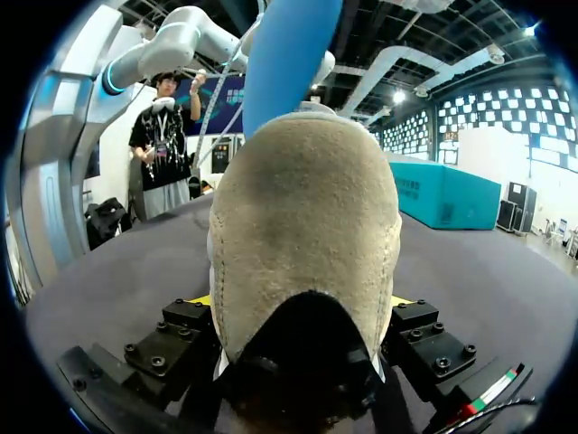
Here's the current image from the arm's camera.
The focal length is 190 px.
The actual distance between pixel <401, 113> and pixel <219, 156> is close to 6.48 m.
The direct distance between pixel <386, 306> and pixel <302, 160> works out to 0.06 m.
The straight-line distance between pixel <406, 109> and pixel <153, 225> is 7.83 m.
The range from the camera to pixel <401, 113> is 5.63 m.
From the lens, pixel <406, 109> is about 5.38 m away.
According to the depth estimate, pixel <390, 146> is 6.34 m from the camera.
